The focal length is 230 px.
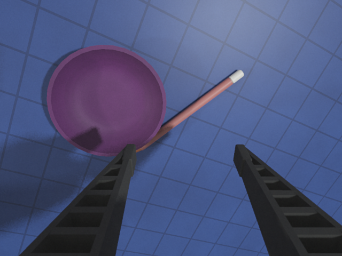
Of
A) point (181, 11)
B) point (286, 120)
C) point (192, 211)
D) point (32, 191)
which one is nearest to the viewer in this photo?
point (181, 11)

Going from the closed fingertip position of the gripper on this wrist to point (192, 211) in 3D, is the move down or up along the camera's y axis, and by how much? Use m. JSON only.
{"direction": "down", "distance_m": 0.082}

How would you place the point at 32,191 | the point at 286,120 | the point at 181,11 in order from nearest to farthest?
the point at 181,11
the point at 32,191
the point at 286,120

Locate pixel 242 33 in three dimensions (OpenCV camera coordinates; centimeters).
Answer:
(6.3, -8.4, 20.6)

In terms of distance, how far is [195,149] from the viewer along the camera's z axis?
242 millimetres

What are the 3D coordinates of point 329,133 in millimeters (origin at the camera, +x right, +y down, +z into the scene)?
(181, 6, 266)

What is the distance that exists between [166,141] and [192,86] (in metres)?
0.060

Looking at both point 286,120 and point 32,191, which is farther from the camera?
point 286,120

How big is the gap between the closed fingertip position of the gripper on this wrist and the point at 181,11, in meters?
0.117

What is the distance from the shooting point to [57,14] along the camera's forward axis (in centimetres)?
17.6

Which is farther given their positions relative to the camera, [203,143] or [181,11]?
[203,143]

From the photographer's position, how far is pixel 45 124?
0.675 ft

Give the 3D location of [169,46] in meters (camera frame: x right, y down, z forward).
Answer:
(-0.002, -0.070, 0.199)

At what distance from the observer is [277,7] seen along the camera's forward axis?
203 millimetres

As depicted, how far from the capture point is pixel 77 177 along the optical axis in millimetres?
230

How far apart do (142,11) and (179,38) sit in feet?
0.122

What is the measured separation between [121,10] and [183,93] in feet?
0.280

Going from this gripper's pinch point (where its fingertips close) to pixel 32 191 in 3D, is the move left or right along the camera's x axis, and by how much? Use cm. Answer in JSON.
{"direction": "left", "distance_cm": 14.5}

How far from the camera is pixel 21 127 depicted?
7.99 inches

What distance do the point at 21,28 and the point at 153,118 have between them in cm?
12.2

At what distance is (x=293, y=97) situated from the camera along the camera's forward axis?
0.787 ft

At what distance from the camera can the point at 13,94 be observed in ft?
0.629

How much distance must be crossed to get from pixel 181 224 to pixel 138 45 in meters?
0.207

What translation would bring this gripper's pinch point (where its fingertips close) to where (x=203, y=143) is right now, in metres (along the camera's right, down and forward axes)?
(0.024, 0.001, 0.086)

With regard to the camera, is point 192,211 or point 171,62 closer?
point 171,62

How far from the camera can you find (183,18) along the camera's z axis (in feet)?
0.632

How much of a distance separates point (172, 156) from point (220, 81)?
8.9 centimetres
